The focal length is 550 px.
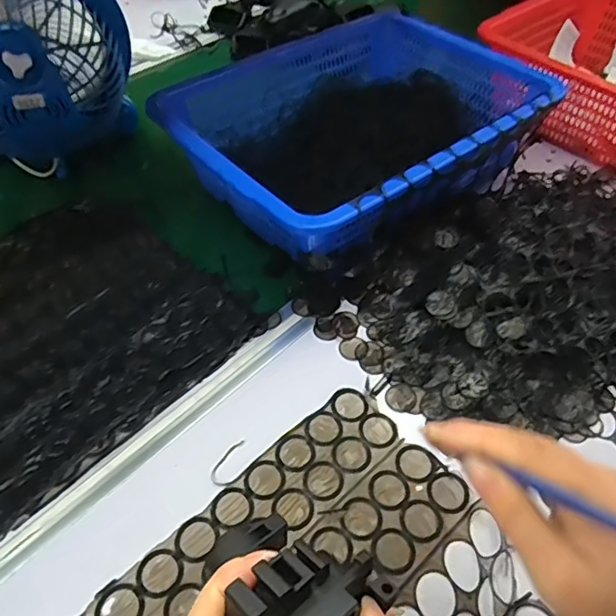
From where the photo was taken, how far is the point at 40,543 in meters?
0.402

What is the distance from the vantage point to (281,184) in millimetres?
681

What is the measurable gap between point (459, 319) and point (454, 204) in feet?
0.556

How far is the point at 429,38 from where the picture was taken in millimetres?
694

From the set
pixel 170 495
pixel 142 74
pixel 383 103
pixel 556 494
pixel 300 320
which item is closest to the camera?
pixel 556 494

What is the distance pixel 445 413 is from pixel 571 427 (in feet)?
0.358

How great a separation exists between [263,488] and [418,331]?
0.207 m

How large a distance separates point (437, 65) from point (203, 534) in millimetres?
611

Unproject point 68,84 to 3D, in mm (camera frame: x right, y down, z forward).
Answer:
(-253, -237, 592)

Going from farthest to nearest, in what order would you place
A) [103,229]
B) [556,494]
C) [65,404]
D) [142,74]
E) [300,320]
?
[142,74], [103,229], [300,320], [65,404], [556,494]

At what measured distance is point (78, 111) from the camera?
61.0 centimetres

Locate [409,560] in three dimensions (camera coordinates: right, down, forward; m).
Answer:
(0.075, 0.187, 0.401)

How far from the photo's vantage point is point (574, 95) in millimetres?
662

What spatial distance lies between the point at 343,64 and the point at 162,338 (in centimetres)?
43.5

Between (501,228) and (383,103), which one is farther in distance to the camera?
(383,103)

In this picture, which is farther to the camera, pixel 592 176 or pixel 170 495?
pixel 592 176

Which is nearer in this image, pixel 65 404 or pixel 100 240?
pixel 65 404

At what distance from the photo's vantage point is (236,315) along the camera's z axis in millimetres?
548

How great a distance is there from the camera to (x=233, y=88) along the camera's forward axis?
26.66 inches

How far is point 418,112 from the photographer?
663mm

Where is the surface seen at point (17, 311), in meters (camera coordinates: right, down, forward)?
(-0.281, 0.004, 0.538)

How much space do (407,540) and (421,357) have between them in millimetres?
165

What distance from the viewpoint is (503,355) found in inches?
19.65
